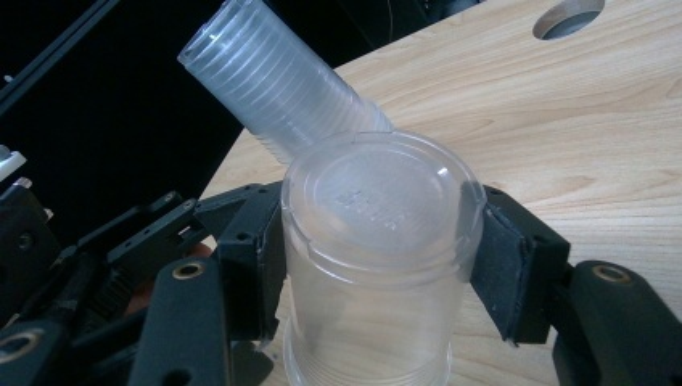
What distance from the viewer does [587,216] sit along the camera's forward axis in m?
0.18

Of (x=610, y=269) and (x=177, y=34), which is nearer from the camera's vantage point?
(x=610, y=269)

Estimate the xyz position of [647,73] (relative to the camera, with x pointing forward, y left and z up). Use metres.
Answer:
(0.209, -0.185, 0.072)

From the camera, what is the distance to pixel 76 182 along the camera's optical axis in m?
0.94

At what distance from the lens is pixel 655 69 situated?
0.679 ft

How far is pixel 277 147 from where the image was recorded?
0.19 meters

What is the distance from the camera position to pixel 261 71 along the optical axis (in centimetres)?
16.4

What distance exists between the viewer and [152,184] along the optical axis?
1.08 m

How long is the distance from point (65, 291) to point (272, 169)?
1.130ft

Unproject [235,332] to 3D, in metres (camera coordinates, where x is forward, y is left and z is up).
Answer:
(0.079, 0.024, -0.032)

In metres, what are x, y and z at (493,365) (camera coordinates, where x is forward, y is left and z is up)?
(0.174, -0.077, -0.087)

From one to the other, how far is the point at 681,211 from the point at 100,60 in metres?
1.19

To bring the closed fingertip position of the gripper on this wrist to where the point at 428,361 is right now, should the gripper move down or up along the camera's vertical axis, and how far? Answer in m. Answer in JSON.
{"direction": "down", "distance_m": 0.039}

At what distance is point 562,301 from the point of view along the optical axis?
0.07 metres

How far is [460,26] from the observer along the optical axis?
37.9cm

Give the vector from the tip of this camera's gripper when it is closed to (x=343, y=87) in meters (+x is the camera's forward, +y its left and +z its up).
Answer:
(0.079, 0.007, 0.066)

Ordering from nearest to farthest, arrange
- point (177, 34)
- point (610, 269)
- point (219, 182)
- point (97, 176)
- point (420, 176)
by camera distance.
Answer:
point (610, 269) < point (420, 176) < point (219, 182) < point (97, 176) < point (177, 34)

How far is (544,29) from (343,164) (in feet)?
0.97

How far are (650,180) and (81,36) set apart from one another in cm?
119.1

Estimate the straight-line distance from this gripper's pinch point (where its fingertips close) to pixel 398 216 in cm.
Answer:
2.5

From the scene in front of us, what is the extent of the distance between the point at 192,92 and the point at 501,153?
3.610 feet

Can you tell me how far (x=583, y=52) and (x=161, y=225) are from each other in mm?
298

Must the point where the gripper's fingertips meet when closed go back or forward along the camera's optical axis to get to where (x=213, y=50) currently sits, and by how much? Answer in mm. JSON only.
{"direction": "forward", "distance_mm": 45}

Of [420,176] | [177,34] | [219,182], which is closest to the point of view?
[420,176]

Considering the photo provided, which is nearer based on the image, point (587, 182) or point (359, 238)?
point (359, 238)

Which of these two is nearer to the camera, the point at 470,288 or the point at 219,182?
the point at 470,288

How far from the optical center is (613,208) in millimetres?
179
